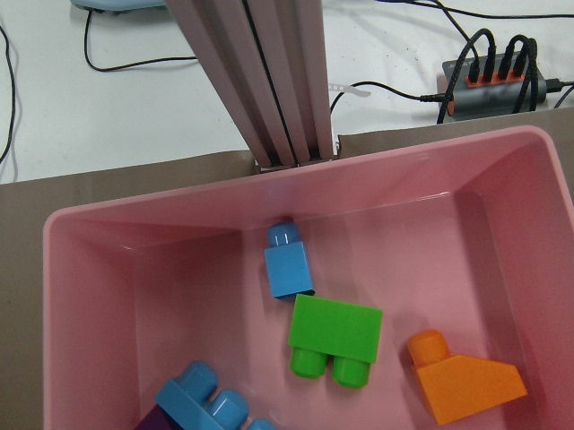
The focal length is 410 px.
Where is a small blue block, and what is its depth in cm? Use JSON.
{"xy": [285, 255], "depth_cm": 32.1}
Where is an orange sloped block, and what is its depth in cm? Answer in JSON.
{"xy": [463, 385], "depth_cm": 27.8}
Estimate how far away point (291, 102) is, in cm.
24.7
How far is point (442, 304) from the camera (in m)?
0.324
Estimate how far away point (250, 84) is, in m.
0.223
